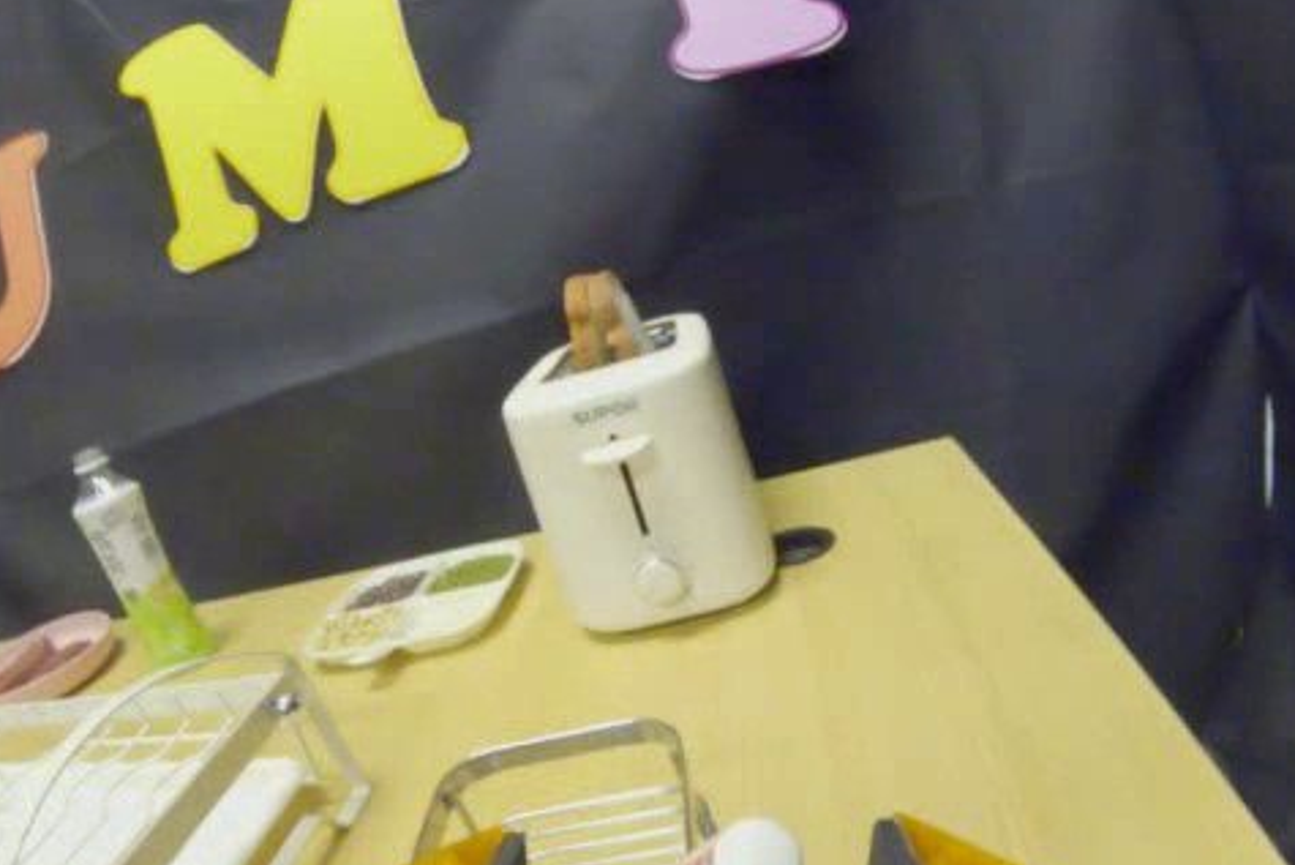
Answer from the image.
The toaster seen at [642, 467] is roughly 4.9 inches across.
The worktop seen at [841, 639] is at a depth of 17.2 inches.
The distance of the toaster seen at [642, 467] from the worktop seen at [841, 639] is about 5.7 inches.
